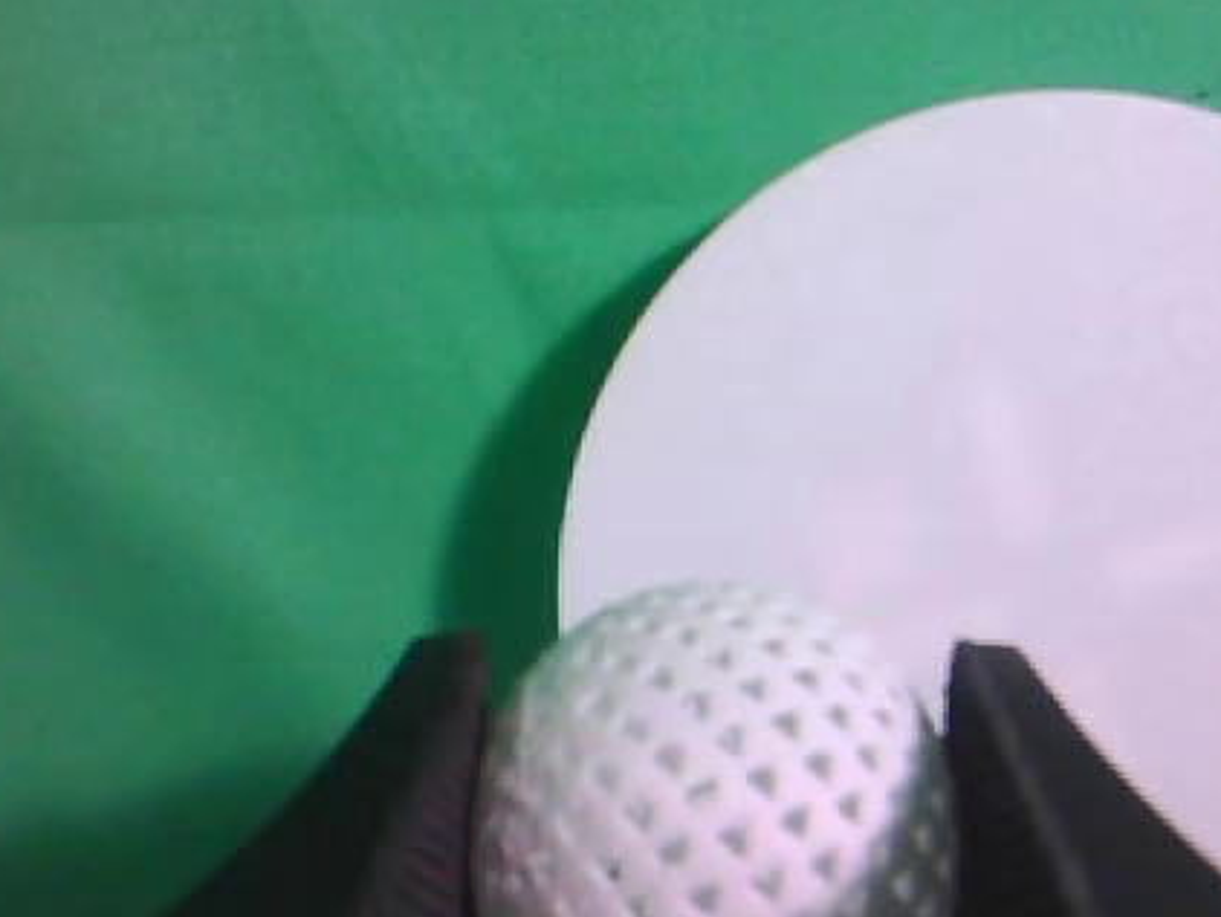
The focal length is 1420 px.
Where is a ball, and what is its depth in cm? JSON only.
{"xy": [713, 834], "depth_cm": 9.5}
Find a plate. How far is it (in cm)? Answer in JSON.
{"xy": [1077, 519], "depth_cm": 17.4}
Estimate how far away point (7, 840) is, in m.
0.206
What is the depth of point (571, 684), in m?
0.105
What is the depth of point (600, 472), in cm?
17.8
